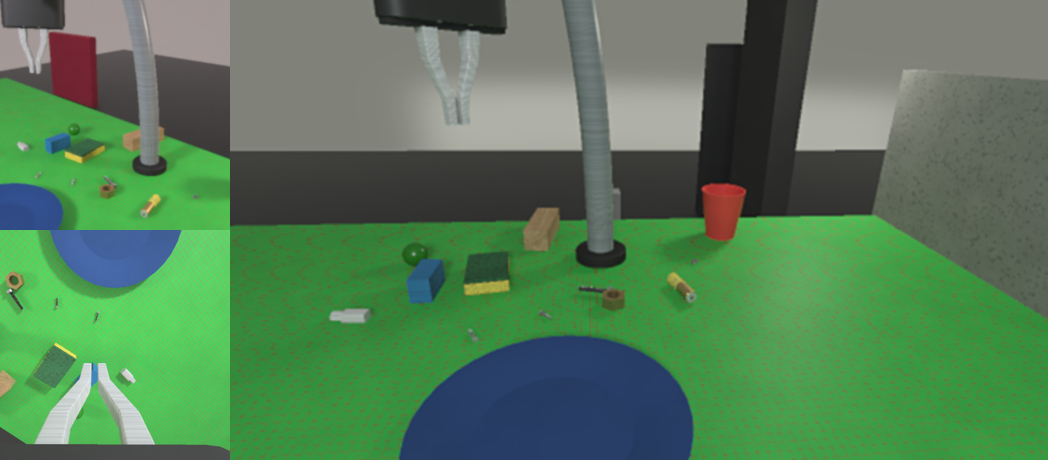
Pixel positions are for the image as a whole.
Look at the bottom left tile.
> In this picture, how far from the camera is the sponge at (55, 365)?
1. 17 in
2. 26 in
1
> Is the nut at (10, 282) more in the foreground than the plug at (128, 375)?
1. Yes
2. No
1
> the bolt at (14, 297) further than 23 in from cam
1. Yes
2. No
2
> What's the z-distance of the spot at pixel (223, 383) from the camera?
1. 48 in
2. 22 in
2
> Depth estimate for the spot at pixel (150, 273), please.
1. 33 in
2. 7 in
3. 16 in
3
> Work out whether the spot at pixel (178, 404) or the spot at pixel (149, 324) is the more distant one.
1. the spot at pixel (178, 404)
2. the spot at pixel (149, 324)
1
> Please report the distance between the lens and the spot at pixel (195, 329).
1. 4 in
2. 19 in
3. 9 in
2
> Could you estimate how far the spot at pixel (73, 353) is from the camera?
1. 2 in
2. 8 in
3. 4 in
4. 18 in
4
